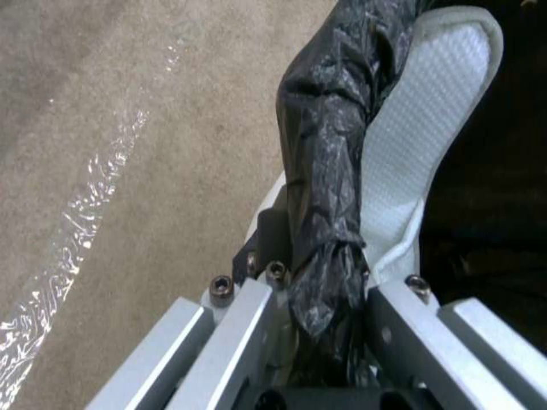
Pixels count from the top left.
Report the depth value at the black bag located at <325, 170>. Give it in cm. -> I'd say 9.7 cm.
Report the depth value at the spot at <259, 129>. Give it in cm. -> I'd say 53.9 cm.
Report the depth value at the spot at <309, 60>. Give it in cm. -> I'd say 11.0 cm.
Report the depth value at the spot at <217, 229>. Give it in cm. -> I'd say 44.4 cm.
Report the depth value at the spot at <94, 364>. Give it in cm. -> I'd say 33.4 cm.
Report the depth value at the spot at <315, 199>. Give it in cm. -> I'd say 9.5 cm.
